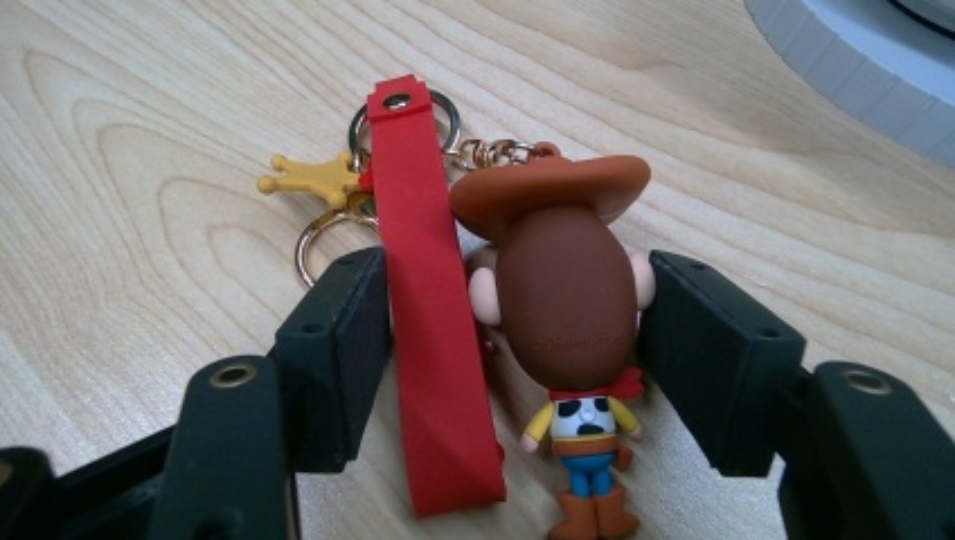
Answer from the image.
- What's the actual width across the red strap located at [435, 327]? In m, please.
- Somewhere near 0.014 m.
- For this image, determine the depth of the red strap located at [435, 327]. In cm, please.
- Estimated at 8.8 cm.
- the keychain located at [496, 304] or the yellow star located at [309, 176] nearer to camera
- The keychain.
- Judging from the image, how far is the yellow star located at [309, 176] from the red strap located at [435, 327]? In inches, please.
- That's roughly 2.2 in.
